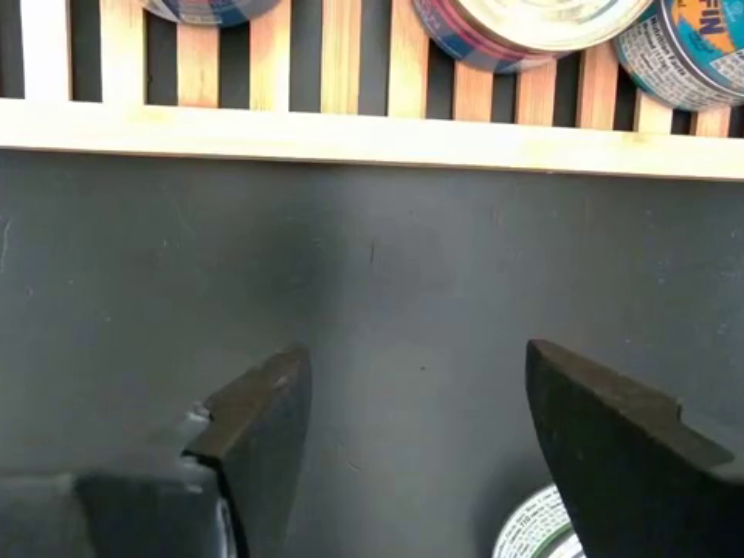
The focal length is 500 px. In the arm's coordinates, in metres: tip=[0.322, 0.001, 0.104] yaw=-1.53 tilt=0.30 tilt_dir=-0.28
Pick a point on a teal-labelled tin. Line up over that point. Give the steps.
Teal-labelled tin: pixel (730, 45)
Where the gripper would land: (369, 303)
Error right in the image: about 0.118 m
Error up in the image: about 0.094 m
Image right, in the arm's axes = (cos(yaw), sin(yaw)) = (cos(-1.53), sin(-1.53)) = (0.041, -0.999)
Image up, in the arm's axes = (-sin(yaw), cos(yaw)) = (0.999, 0.041)
Move = error right * image right + error up * image up = 0.118 * (0.041, -0.999) + 0.094 * (0.999, 0.041) = (0.099, -0.114) m
New position = tip + move = (0.322, 0.001) + (0.099, -0.114) = (0.421, -0.113) m
Distance to move = sqrt(0.099^2 + (-0.114)^2) = 0.151 m
Lined up before moving (within 0.02 m)? 0.151 >= 0.02, so no
